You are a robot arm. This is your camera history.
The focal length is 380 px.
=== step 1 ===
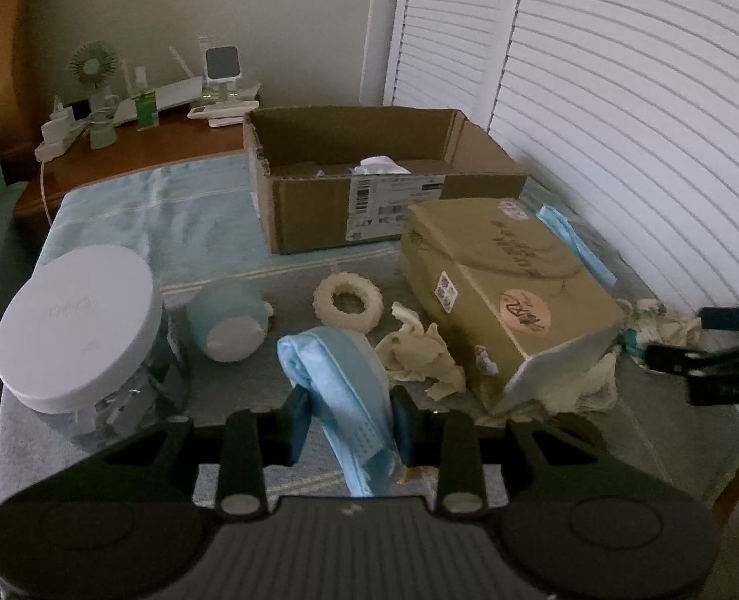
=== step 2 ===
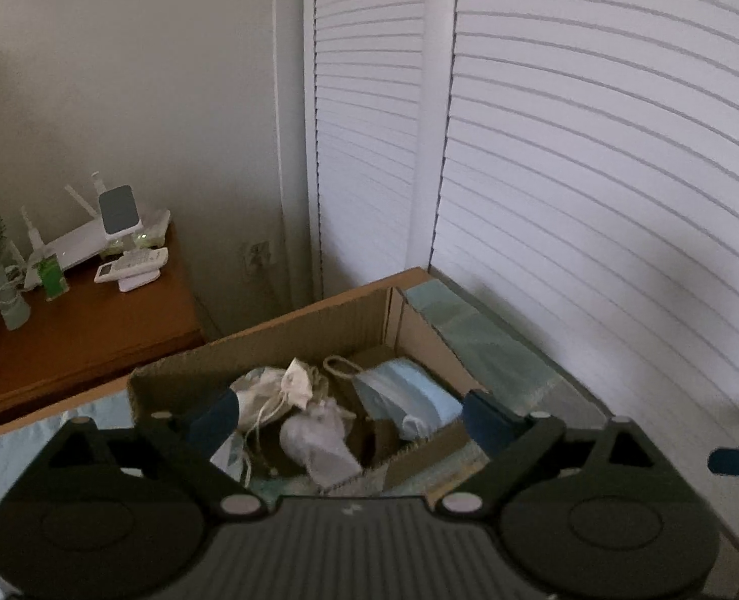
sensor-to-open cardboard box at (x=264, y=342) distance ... 28.2 cm
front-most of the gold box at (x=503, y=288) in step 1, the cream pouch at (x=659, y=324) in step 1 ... the gold box
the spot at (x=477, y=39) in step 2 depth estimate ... 30.9 cm
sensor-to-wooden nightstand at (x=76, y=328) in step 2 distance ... 43.8 cm
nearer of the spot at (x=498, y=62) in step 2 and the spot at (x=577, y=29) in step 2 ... the spot at (x=577, y=29) in step 2
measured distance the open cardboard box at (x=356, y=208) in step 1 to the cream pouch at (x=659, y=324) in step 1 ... 25.5 cm
